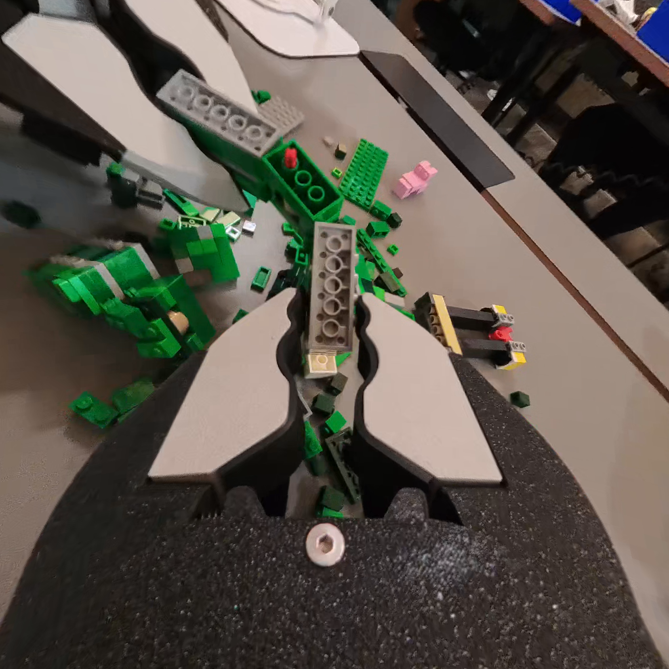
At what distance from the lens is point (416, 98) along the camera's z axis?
420 mm

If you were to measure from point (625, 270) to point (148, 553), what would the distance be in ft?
1.901

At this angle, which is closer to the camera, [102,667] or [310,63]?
[102,667]

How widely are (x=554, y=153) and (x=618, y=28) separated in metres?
0.431

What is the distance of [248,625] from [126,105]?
15.7 cm

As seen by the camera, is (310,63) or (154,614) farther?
(310,63)

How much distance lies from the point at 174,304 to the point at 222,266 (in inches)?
2.21

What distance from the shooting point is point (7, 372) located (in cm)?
13.0

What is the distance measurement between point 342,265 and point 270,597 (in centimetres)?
9.6

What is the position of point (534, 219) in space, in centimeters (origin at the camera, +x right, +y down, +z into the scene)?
(24.3, -14.3, 39.7)

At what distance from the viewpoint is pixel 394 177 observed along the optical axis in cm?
31.2

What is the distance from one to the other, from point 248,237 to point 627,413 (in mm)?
351

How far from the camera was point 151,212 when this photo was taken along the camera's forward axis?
18.8 cm

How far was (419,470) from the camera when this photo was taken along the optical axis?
0.215 feet

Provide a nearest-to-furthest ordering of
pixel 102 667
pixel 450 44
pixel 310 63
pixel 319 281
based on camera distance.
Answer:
pixel 102 667 < pixel 319 281 < pixel 310 63 < pixel 450 44

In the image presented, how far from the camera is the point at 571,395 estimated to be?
27.4 cm

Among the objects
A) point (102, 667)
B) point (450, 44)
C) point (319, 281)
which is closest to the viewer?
point (102, 667)

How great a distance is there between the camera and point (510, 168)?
442 millimetres

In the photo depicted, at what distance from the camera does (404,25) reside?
2.209 m

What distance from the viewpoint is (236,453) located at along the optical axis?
0.067 meters

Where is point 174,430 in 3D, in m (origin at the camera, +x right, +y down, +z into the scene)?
(-0.035, 0.020, 0.071)

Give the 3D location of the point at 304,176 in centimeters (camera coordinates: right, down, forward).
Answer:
(-1.2, -6.3, 12.6)

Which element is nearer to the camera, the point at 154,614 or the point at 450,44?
the point at 154,614
